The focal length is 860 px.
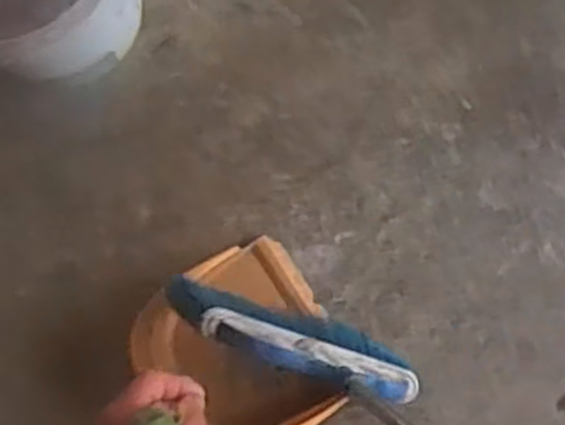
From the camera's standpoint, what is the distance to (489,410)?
45.77 inches

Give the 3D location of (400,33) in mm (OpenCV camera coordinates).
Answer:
(162, -246, 1206)

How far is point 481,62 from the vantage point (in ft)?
3.963

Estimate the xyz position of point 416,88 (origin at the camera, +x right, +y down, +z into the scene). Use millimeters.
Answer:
(184, -170, 1202)

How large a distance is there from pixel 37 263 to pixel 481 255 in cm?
62.3

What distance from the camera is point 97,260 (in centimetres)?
121.2

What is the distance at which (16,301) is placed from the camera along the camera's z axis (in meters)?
1.212

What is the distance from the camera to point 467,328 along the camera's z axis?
46.16 inches

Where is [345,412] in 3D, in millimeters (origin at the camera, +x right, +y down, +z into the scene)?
(83, 266, 1149)

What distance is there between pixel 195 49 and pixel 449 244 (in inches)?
17.49

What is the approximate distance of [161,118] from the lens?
3.994ft

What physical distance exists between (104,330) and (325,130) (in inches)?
16.50

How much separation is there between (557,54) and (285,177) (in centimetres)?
40.4

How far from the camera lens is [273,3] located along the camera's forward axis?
47.45 inches

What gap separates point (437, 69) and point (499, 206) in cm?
20.6

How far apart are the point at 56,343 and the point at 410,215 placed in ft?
1.739

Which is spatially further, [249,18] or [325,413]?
[249,18]

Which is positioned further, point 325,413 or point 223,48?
point 223,48

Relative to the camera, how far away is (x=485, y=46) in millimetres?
1210

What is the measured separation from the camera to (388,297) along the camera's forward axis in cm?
118.6

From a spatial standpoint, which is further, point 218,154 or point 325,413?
point 218,154
